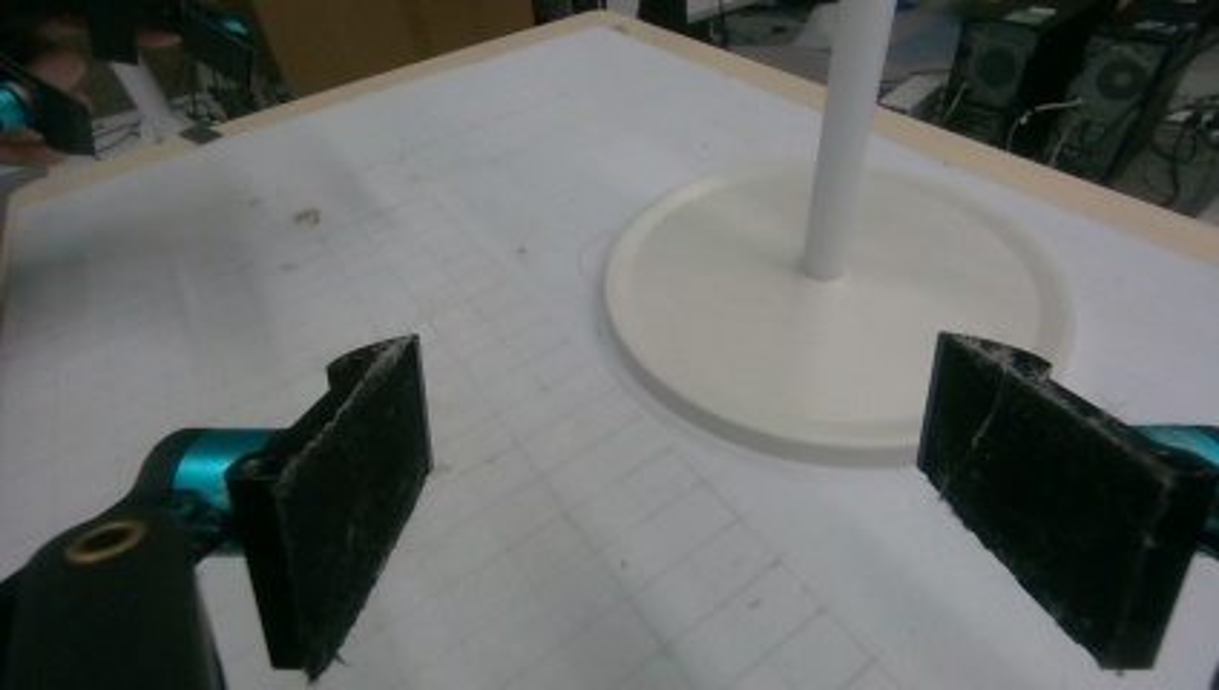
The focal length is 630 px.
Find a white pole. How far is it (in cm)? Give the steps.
Pixel: (858, 96)
Edge pixels: (821, 133), (866, 142)
Apparent span = sqrt((866 - 821)**2 + (142 - 133)**2) = 46 px
Physical span ~ 1.7 cm
Distance = focal length * physical span / apparent span = 630 * 1.7 / 46 = 23.3 cm
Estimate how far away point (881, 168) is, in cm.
35.6
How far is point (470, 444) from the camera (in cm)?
25.4
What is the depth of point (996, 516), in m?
0.083
